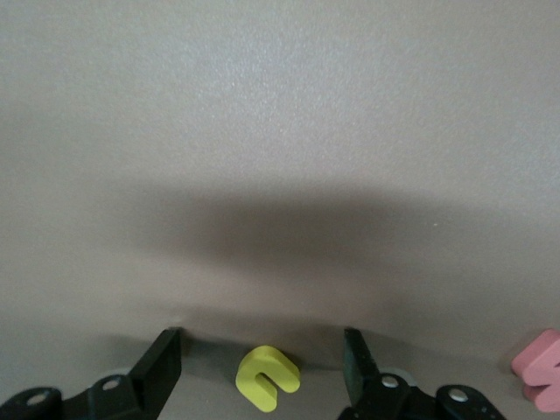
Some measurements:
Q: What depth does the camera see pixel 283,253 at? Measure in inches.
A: 5.6 in
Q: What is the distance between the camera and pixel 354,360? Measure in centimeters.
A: 12.6 cm
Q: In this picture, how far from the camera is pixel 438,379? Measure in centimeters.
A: 15.0 cm
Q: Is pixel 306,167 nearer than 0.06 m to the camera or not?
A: no
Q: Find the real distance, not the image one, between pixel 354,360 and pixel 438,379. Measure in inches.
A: 2.1 in
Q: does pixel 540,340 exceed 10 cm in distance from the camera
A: yes
